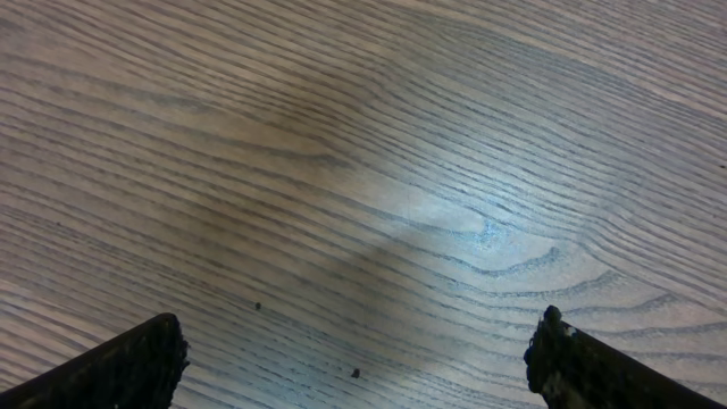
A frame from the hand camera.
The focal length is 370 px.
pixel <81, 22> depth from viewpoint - 18.1cm
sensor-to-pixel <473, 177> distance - 18.2cm
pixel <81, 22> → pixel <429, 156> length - 18.5cm
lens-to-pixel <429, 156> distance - 18.2cm
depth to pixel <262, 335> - 18.2cm
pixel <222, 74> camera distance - 18.2cm
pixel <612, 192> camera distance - 18.3cm
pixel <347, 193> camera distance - 18.2cm
